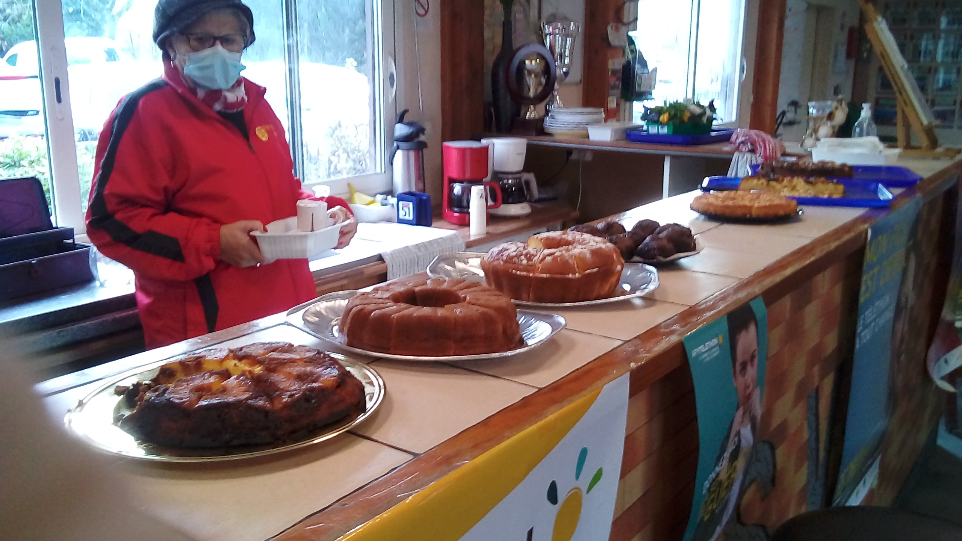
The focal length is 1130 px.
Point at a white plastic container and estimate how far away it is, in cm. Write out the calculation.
Location: (294, 240)
Edges: (257, 242), (339, 236)
Size in the image = √((339 − 257)² + (242 − 236)²) = 82 px
Actual size ≈ 13.7 cm
Distance = focal length × actual size / size in the image = 1130 × 13.7 / 82 = 188.8 cm
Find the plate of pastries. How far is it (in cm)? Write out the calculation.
Location: (227, 402)
Edges: (65, 420), (383, 385)
Size in the image = √((383 − 65)² + (420 − 385)²) = 320 px
Actual size ≈ 34.2 cm
Distance = focal length × actual size / size in the image = 1130 × 34.2 / 320 = 120.8 cm
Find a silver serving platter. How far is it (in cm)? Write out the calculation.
Location: (122, 444)
Edges: (67, 426), (379, 403)
Size in the image = √((379 − 67)² + (426 − 403)²) = 313 px
Actual size ≈ 33.4 cm
Distance = focal length × actual size / size in the image = 1130 × 33.4 / 313 = 120.6 cm
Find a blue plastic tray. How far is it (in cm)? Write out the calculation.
Location: (849, 199)
Edges: (701, 184), (892, 197)
Size in the image = √((892 − 701)² + (197 − 184)²) = 191 px
Actual size ≈ 38.3 cm
Distance = focal length × actual size / size in the image = 1130 × 38.3 / 191 = 226.6 cm
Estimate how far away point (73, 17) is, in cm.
243.0
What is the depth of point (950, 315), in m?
2.834
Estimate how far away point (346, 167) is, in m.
3.185
